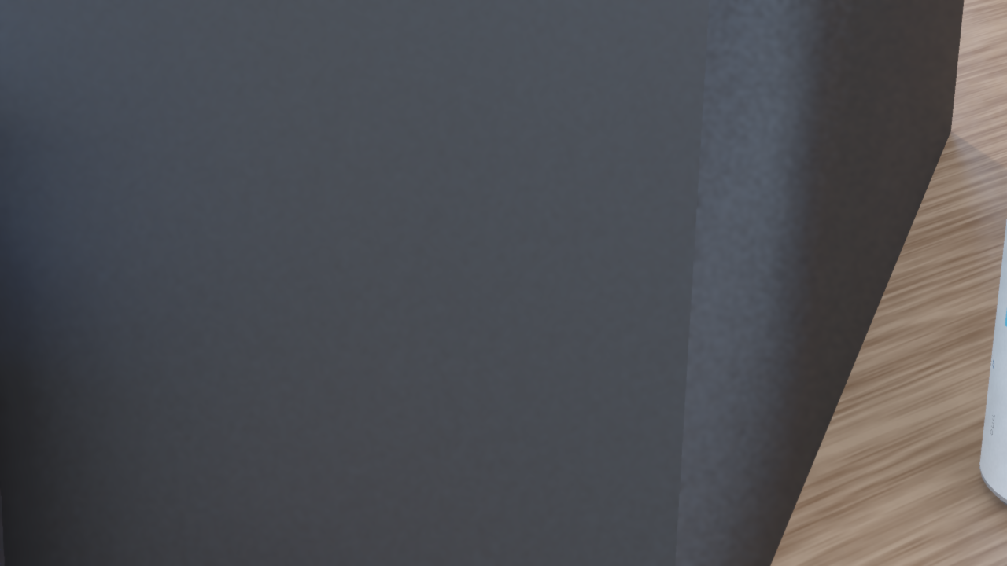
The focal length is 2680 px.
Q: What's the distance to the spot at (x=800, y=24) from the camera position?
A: About 20.6 in.
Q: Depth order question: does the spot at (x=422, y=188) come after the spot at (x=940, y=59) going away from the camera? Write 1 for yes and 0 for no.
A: 0
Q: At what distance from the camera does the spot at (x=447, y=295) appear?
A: Depth: 18.2 in.
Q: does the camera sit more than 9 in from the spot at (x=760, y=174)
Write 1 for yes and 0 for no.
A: 1
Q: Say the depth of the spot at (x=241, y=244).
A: About 18.5 in from the camera.
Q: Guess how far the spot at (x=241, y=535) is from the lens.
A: Roughly 19.4 in.
